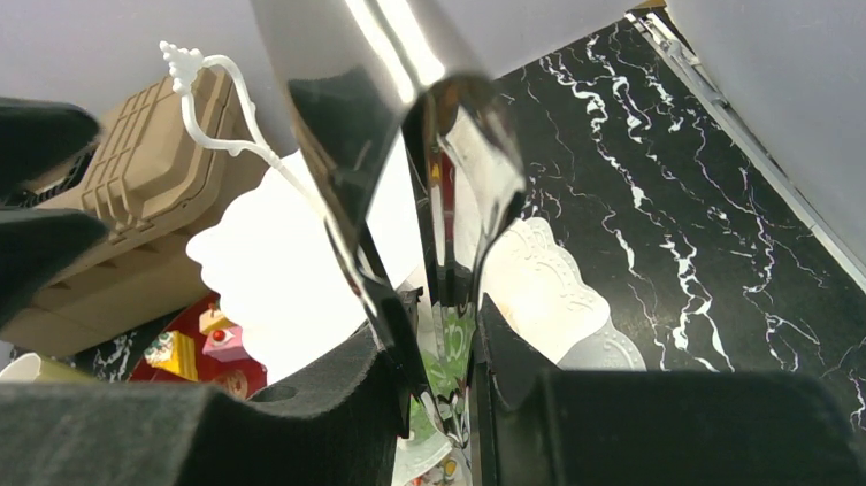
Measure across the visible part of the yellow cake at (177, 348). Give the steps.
Actual span ≈ 4.6 cm
Edges: (169, 370), (182, 335)
Span in the image = √((182 - 169)² + (370 - 335)²) = 37 px
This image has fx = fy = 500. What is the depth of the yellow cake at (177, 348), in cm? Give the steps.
Distance from the camera = focal length · actual span / span in the image = 500 · 4.6 / 37 = 62.2 cm
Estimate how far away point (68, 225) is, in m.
0.139
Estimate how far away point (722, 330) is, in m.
0.413
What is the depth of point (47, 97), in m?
0.662
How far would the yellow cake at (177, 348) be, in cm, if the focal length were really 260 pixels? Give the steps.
Distance from the camera = focal length · actual span / span in the image = 260 · 4.6 / 37 = 32.3 cm
